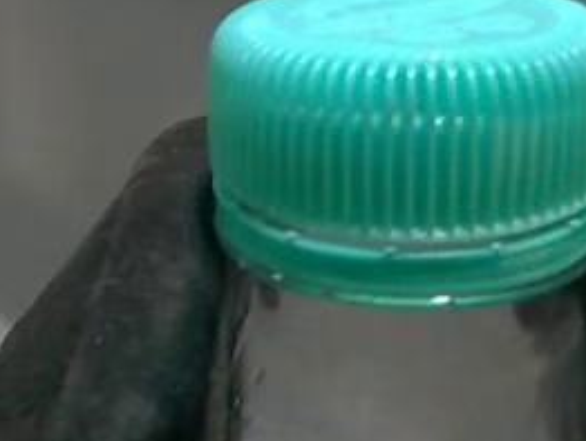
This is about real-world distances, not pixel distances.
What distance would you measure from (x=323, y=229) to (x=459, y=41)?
17 millimetres

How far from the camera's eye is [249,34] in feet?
0.23

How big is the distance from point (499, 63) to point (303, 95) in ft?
0.05

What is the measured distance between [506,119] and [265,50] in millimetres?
19

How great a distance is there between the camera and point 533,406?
0.07 metres

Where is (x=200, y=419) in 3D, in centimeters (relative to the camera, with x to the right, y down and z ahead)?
(-0.6, 1.3, 6.4)

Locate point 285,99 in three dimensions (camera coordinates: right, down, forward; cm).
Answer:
(-0.1, -0.9, 6.4)

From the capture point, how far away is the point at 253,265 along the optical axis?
0.07m

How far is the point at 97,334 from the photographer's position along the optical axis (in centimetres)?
6.4

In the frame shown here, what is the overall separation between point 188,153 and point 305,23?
17mm

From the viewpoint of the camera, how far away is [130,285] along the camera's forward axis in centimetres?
6.8

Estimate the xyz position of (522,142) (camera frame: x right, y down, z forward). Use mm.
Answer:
(16, -5, 63)

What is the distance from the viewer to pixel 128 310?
0.216 ft

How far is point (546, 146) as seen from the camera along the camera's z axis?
63mm

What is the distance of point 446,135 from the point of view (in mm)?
61

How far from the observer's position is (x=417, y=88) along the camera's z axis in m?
0.06
